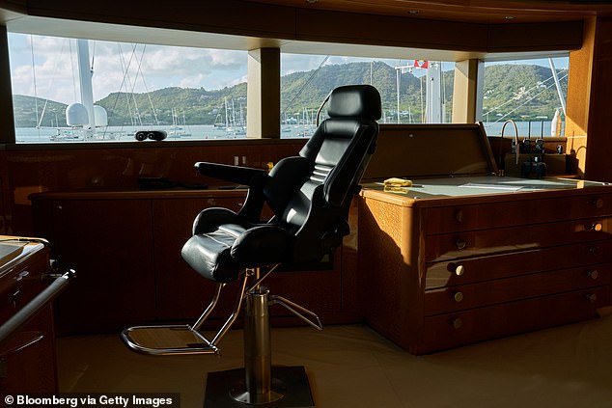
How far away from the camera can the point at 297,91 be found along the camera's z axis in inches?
147

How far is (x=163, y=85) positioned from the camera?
3449 mm

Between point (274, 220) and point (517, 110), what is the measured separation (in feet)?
8.71

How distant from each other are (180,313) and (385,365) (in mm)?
1167

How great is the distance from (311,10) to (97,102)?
1495 millimetres

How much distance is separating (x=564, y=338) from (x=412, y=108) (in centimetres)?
211

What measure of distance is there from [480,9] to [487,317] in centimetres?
196

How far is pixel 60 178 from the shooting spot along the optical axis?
118 inches

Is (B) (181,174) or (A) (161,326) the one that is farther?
(B) (181,174)

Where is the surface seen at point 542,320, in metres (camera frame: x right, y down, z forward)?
(1.39, 0.68, 3.06)

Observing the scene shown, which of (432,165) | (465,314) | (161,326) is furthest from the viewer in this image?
(432,165)

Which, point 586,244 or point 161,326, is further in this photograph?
point 586,244

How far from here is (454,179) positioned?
11.4ft

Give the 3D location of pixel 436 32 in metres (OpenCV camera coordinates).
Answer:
(0.94, -1.23, 3.74)

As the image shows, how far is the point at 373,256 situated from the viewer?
3021 millimetres

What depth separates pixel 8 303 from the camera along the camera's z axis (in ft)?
4.94

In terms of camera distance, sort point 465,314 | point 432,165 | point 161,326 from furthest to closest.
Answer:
point 432,165 → point 465,314 → point 161,326

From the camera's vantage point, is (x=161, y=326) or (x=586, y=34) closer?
(x=161, y=326)

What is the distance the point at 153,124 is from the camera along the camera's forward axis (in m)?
3.52

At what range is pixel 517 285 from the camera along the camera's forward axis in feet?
9.64

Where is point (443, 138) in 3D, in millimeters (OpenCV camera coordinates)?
(982, -469, 3729)

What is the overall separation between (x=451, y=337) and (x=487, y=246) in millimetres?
524

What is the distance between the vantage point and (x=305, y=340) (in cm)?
294
